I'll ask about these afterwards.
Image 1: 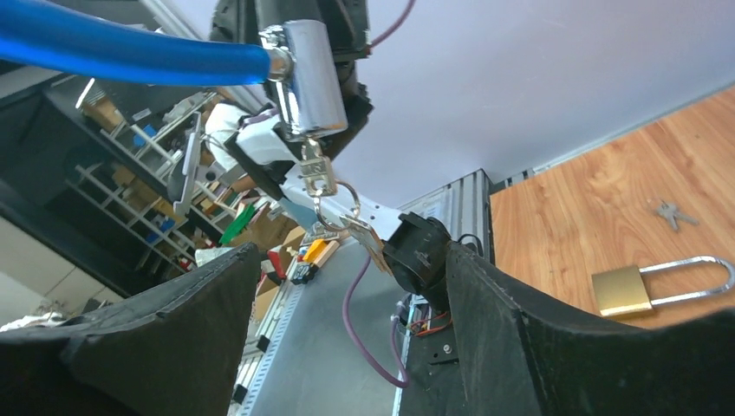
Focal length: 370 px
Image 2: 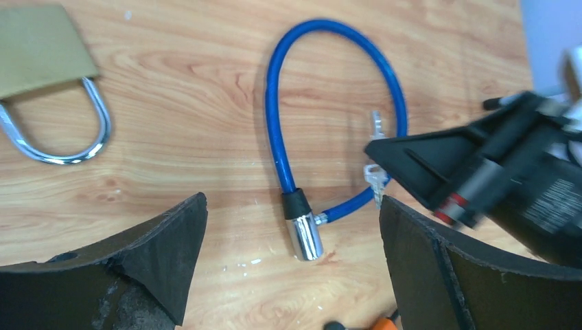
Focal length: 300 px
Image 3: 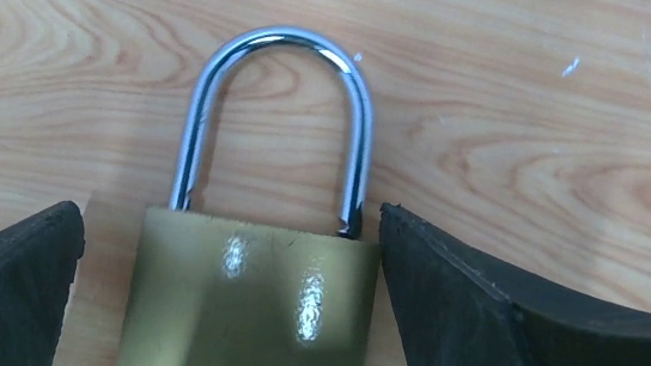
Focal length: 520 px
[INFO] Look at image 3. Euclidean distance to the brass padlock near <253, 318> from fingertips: 30 mm
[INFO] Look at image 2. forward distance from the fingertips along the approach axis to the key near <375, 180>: 86 mm
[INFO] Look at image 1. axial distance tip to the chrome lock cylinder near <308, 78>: 35 mm
